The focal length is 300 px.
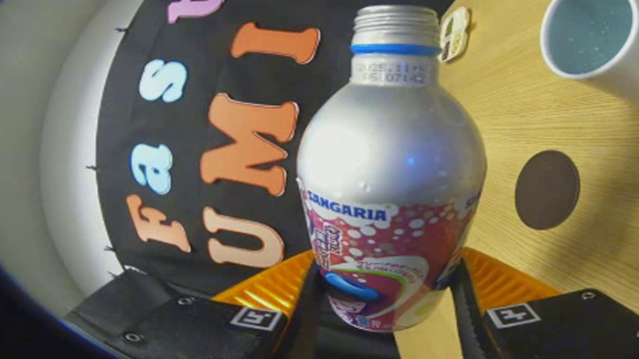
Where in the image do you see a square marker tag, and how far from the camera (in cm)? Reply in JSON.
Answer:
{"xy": [513, 315], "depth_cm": 6.7}

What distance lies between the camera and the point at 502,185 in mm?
301

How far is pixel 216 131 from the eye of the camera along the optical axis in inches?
35.77

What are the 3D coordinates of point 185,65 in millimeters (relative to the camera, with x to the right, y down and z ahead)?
(-461, -403, 848)

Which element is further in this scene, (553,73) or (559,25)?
(553,73)

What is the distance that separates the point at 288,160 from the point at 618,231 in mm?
852

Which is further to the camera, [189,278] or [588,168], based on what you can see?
[189,278]

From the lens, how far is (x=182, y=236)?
1.053m

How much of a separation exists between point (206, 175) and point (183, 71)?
1.310 feet

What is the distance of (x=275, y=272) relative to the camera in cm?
12.5

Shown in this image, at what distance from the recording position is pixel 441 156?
0.078 m

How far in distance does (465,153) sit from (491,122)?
0.312m

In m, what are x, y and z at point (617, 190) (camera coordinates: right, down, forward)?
(0.212, 0.019, 0.136)

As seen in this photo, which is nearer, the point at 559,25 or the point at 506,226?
the point at 559,25

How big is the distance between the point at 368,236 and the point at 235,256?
3.521 feet

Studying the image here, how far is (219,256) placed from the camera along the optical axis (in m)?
1.070

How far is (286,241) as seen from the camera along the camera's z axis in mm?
1019

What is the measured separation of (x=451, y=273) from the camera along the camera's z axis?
114 mm
